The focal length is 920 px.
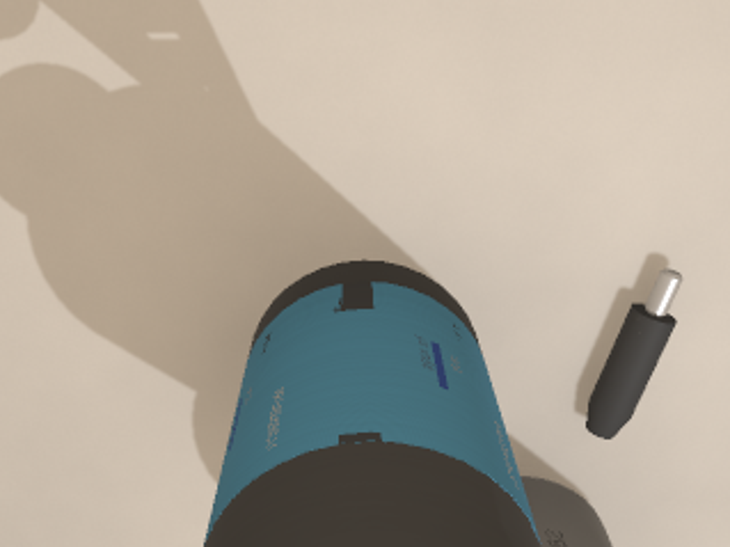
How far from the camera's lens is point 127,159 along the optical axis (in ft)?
0.706

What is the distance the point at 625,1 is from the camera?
20.5 centimetres

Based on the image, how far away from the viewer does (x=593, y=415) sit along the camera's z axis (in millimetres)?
230

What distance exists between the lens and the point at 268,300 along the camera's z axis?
22.8 centimetres

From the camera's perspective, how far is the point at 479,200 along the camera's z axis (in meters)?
0.220

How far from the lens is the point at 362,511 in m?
0.128
